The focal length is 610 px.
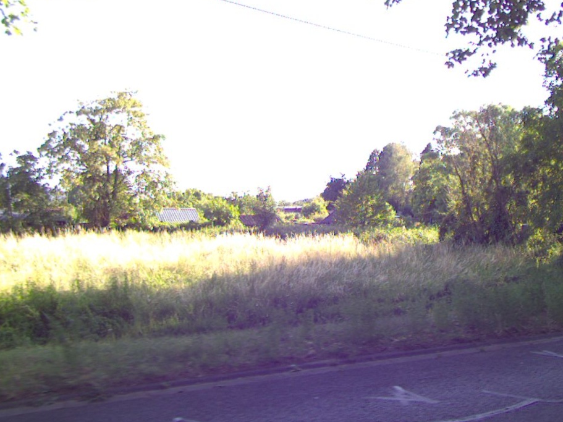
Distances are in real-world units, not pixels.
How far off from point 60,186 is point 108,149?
13.6 ft

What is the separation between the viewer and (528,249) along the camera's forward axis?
23313 millimetres

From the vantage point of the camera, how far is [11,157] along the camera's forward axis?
4294 centimetres

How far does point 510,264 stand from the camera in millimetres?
20328

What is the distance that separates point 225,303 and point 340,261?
695 centimetres

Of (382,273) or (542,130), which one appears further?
(542,130)

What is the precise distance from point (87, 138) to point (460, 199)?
2583cm

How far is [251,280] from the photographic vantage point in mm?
16016

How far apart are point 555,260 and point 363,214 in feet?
98.7

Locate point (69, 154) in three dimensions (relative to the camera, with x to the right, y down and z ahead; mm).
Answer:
(-14628, -3788, 42717)

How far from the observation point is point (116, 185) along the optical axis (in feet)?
154

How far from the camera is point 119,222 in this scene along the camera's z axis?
48.3m

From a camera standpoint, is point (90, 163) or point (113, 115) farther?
point (113, 115)

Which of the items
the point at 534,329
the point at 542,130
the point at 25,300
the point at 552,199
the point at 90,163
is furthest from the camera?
the point at 90,163

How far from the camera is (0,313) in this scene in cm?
1245

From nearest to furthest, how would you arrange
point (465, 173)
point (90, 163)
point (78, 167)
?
point (465, 173), point (90, 163), point (78, 167)

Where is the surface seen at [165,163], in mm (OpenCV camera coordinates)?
(-9242, -3682, 49312)

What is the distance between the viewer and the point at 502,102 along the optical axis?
62247mm

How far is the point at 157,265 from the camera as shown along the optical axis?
68.1 ft

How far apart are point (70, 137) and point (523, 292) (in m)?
40.0

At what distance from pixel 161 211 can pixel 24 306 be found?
42.3m

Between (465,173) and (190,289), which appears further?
(465,173)

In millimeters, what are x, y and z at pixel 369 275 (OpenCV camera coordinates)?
(2541, 1787, 17301)
